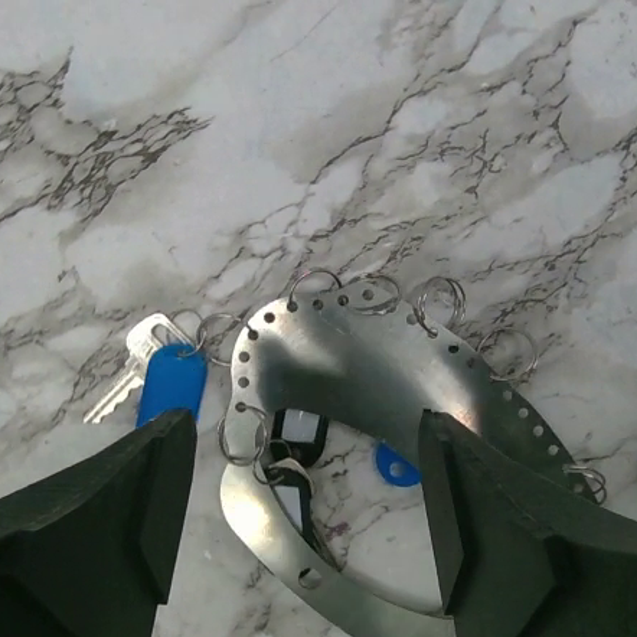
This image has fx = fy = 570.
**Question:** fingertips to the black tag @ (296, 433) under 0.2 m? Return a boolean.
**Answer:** True

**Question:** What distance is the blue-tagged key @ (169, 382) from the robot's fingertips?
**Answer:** 0.090 m.

